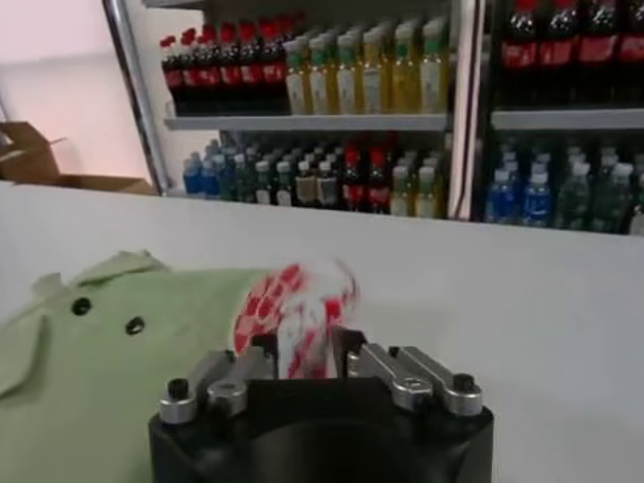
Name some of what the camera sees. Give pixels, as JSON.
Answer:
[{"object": "printed cloth", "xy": [298, 315]}]

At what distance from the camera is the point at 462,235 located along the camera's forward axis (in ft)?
1.385

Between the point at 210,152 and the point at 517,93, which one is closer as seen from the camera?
the point at 517,93

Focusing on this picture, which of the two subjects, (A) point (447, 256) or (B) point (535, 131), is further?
(B) point (535, 131)

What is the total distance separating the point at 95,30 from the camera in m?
2.071

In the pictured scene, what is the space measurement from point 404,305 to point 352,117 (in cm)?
87.9

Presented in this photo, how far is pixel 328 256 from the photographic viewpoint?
0.414 metres

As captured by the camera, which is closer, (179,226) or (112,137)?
(179,226)

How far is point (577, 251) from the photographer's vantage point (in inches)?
15.03

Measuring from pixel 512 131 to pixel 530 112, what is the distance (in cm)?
26.0

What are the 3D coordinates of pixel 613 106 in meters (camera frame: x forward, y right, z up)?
(0.946, 0.608, 0.281)

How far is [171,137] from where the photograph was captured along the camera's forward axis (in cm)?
222.0

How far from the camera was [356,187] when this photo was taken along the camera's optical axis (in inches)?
48.87

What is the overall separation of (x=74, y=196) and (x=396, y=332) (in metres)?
0.546

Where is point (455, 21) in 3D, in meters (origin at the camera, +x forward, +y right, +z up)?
(0.915, 0.275, 0.452)

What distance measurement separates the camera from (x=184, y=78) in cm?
129.6

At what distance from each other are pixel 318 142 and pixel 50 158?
6.542 feet

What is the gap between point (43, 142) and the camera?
99.62 inches
